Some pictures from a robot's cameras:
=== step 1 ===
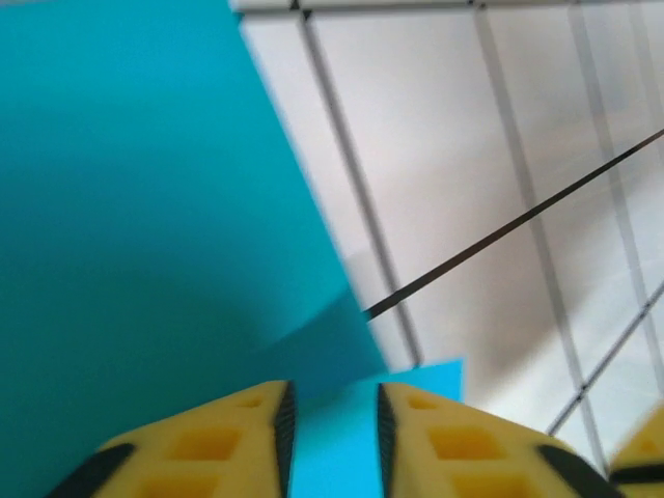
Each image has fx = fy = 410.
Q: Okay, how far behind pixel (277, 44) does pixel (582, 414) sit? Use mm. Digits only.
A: 89
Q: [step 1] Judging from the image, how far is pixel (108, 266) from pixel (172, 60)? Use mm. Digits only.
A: 55
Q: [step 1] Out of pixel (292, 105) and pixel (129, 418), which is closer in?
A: pixel (129, 418)
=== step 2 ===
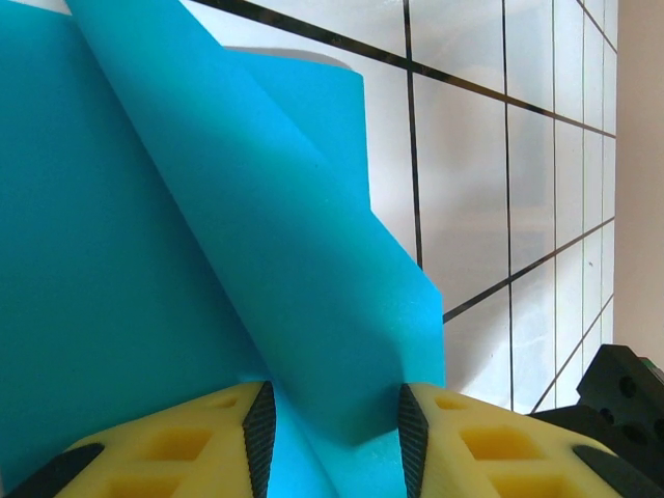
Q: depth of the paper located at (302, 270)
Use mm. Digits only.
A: 87
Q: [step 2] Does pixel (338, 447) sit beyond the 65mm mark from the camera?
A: Yes.
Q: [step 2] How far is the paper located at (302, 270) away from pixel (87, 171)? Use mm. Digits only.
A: 43
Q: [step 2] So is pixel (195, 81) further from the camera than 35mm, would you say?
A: Yes.
